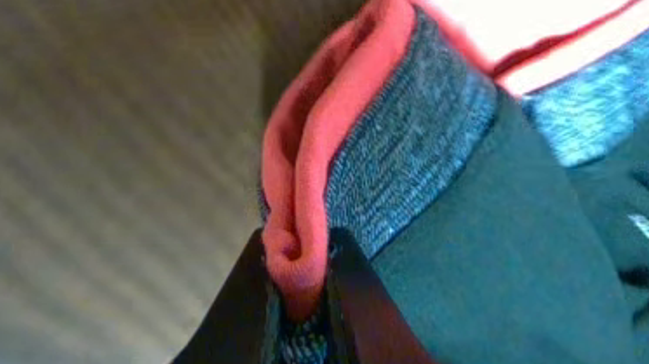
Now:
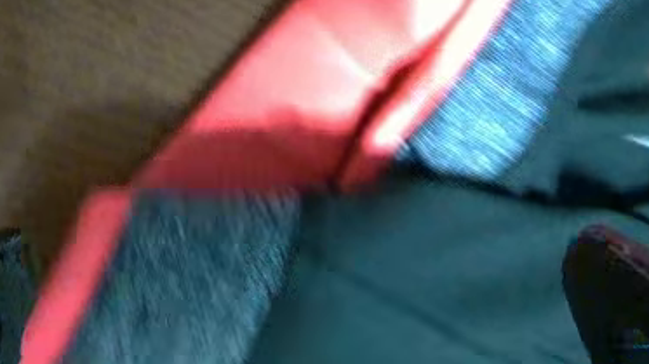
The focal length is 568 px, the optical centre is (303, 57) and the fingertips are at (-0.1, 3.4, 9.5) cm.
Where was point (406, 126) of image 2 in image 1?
[535, 81]
